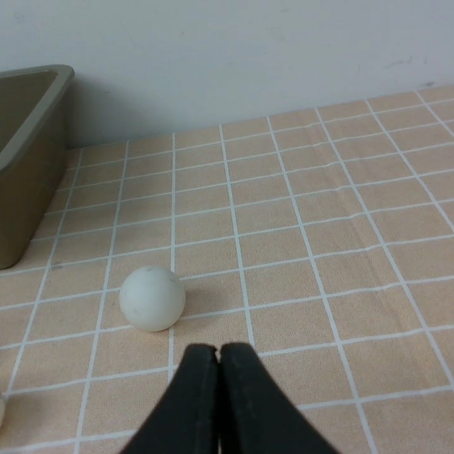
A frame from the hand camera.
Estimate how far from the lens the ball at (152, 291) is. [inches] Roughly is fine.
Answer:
13
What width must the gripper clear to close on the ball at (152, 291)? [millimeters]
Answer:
39
